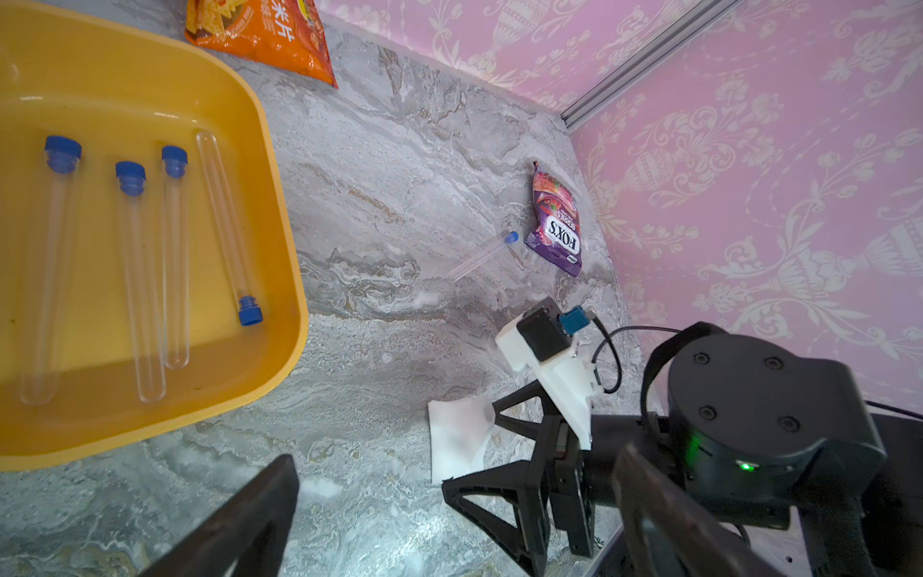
Would shifting the gripper to the left, as the camera sees it, shrink its sideways misalignment with the blue cap at x=251, y=313?
yes
After img = np.fliplr(img), which side of the white wipe is the blue cap at x=251, y=313 on, right or left?
right
